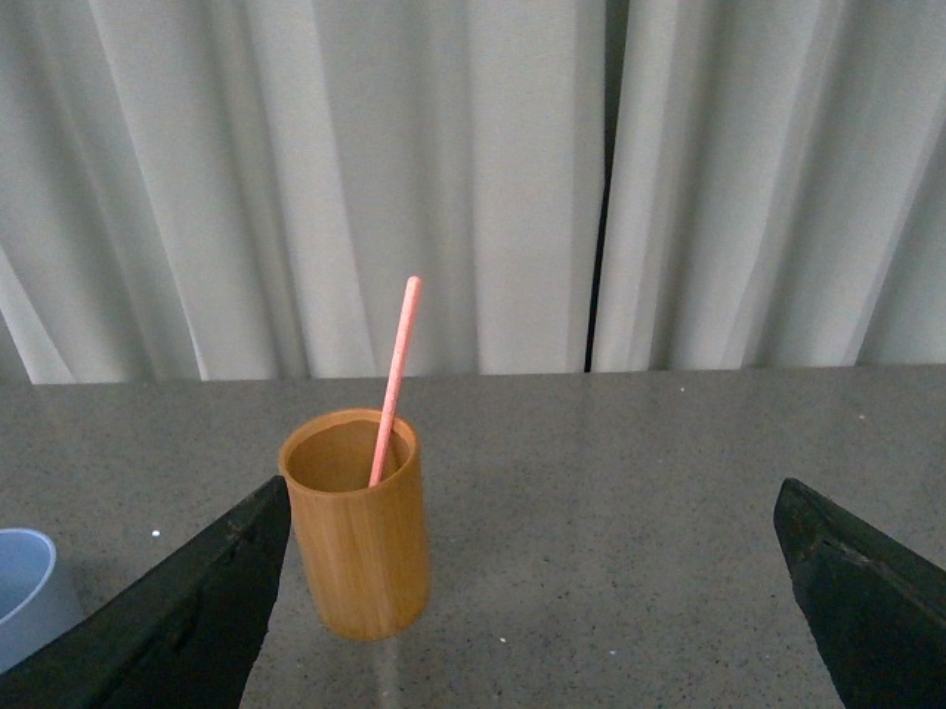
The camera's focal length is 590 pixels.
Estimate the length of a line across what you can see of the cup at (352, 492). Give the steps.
Physical span ≈ 14.7 cm
Endpoints: (345, 409), (365, 640)
Span in pixels = √((365 - 345)² + (640 - 409)²) = 232 px
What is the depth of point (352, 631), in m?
0.369
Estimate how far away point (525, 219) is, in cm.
56.8
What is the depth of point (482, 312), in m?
0.632
